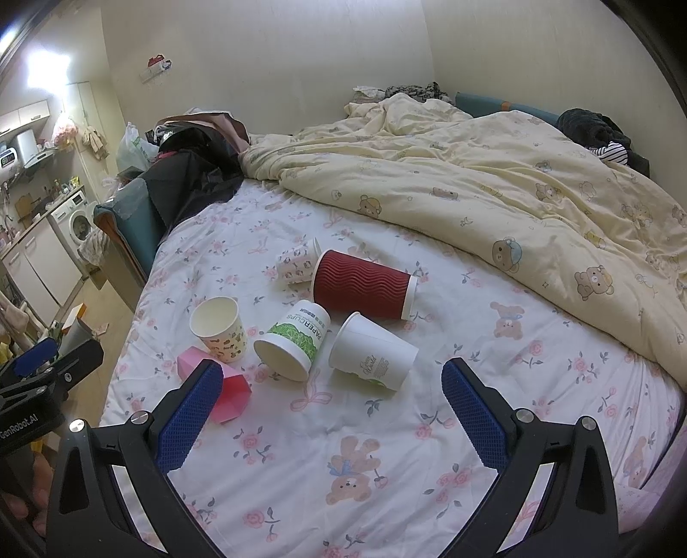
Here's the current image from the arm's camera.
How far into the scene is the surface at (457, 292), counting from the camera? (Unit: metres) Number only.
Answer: 0.341
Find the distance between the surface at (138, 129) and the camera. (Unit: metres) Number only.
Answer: 1.112
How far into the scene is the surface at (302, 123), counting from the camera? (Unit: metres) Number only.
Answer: 1.339
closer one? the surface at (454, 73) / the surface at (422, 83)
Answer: surface at (454, 73)
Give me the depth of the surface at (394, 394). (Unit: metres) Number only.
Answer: 0.265
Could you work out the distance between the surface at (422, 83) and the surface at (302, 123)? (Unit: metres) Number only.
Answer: 0.812
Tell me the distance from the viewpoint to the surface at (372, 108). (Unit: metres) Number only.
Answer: 1.088
